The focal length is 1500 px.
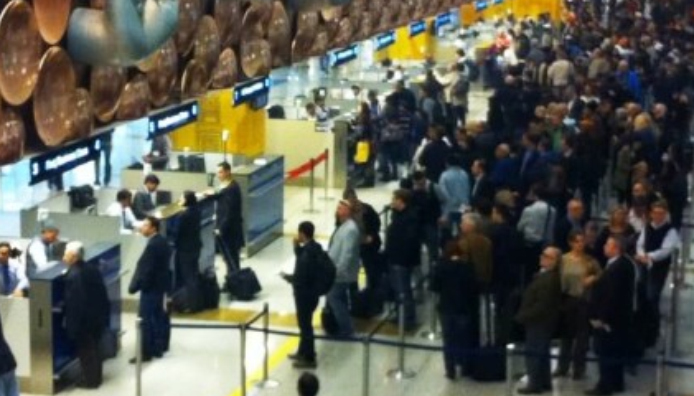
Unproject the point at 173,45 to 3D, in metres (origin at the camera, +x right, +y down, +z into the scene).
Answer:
(-1.18, -1.04, 10.19)

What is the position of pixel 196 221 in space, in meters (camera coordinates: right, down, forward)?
(-1.42, 0.22, 14.23)

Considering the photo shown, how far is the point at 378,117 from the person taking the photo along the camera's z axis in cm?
2134

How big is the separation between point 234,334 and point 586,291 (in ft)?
11.2

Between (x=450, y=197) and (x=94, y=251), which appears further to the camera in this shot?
(x=450, y=197)

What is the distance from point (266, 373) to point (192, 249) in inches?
105

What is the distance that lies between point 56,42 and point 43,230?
16.6 feet

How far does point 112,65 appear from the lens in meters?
9.05

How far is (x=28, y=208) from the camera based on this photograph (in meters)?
15.9

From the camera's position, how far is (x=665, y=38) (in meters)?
32.3

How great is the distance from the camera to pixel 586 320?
12.3 m

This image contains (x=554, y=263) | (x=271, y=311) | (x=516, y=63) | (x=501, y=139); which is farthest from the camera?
(x=516, y=63)

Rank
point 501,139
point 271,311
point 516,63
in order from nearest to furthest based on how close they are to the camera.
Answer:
point 271,311
point 501,139
point 516,63

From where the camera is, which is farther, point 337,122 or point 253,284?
point 337,122

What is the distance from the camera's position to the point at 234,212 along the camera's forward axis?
15498mm

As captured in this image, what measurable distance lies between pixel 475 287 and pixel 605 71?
41.4 feet

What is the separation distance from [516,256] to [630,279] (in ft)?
3.89

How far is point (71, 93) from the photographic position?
8.83m

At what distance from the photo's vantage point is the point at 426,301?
594 inches

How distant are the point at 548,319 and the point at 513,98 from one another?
29.1 ft

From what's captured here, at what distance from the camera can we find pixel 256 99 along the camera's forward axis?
43.3 ft

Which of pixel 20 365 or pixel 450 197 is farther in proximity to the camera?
pixel 450 197

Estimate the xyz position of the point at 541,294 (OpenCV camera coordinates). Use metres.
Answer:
(1.54, 0.76, 12.08)
